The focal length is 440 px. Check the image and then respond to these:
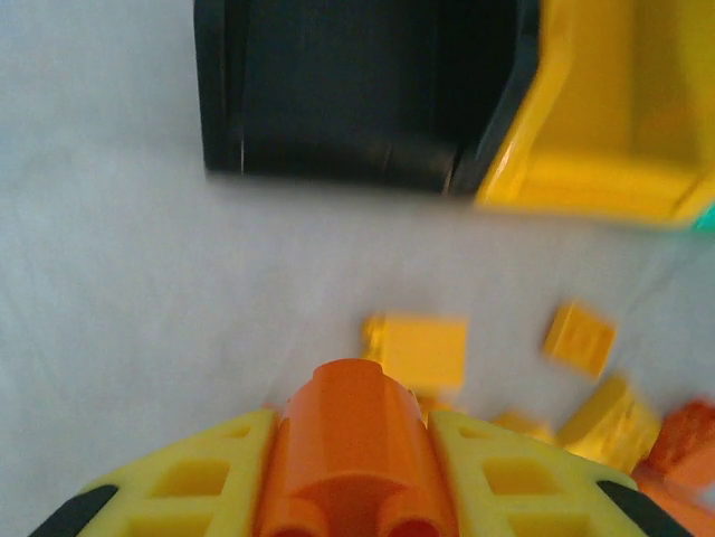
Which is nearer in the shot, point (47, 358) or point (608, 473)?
point (608, 473)

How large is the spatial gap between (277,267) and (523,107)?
128 mm

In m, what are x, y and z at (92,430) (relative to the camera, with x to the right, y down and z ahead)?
(-0.116, 0.072, 0.195)

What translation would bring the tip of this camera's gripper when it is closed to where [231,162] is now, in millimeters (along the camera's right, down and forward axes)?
(-49, -78, 84)

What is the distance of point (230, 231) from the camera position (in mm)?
211

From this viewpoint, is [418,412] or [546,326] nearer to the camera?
[418,412]

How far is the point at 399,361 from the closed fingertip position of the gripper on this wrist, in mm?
101

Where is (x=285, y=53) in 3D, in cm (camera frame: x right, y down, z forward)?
(-3.2, -10.7, 21.5)

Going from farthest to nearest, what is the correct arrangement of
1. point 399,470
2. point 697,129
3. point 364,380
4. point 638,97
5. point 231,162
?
point 638,97 → point 697,129 → point 231,162 → point 364,380 → point 399,470

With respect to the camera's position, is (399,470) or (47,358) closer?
(399,470)

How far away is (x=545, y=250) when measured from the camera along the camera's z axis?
0.243 meters

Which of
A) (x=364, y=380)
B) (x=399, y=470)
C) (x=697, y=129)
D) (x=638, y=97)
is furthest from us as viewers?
(x=638, y=97)

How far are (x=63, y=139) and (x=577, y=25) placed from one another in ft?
0.907

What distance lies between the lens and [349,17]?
22.3 cm

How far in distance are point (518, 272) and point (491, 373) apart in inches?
2.23

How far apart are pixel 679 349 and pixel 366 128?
22.5 cm

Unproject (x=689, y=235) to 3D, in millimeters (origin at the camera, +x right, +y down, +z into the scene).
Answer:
(205, -21, 263)

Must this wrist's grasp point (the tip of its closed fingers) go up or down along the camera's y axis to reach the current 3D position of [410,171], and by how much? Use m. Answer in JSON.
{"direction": "up", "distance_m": 0.078}

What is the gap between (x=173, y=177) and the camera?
0.206 m

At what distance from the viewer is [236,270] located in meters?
0.210

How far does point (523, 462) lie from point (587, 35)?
0.876ft

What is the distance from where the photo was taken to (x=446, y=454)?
0.229 ft

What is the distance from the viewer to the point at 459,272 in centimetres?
23.3

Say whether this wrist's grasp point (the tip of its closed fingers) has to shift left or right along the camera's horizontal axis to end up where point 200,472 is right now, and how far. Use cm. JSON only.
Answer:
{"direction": "left", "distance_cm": 2.4}

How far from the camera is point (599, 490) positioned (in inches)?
2.37

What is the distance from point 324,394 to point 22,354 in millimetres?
180

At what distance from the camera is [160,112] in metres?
0.206
